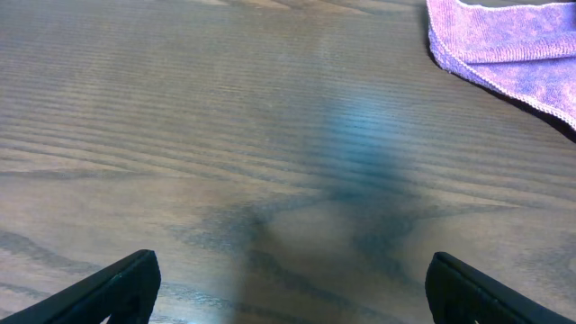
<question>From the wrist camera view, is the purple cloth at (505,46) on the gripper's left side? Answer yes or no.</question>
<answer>No.</answer>
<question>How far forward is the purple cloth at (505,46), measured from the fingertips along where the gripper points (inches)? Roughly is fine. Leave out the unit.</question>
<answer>7</answer>
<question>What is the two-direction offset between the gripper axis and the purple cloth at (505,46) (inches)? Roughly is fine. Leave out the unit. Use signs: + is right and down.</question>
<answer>(7, -2)</answer>
